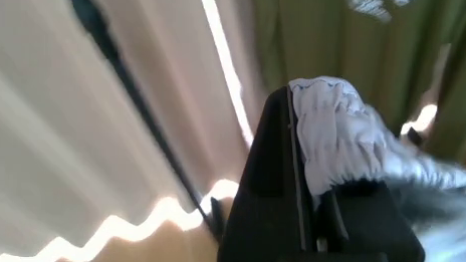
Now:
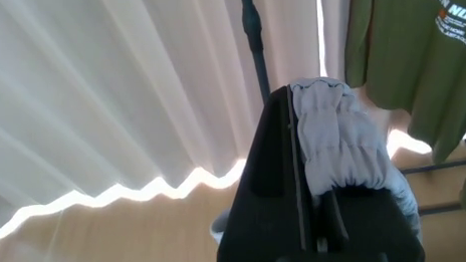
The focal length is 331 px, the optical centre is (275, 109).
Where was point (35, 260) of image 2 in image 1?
out of view
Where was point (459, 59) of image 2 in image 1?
[380, 39]
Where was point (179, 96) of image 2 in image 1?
[49, 133]
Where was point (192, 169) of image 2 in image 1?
[101, 221]
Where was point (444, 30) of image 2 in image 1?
[356, 4]
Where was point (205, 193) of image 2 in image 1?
[120, 249]
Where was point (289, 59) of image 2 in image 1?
[189, 68]
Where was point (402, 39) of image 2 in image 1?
[313, 24]
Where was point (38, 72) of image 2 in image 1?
out of view
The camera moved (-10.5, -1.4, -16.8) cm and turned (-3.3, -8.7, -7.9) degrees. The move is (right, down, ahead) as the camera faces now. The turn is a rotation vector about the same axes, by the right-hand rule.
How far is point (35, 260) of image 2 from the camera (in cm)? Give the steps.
Match in image 1: out of view, so can't triangulate
Depth by eye ≈ 124.4 cm
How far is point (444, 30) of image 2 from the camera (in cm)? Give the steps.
Match in image 1: (356, 4)
Lens distortion: small
With the camera's turn undone = (356, 4) rotated by (3.3, 8.7, 7.9) degrees = (430, -7)
Shift in y = -7 - 30 = -37 px
Pixels from centre = -7 - 109 = -116 px
Depth = (focal length × move down - pixels from centre × move ahead) / shift = (331 × (-1.4) - (-116) × (-16.8)) / (-37) = (-463.4 - 1948.8) / (-37) = -2412.2 / (-37) = 65.2 cm
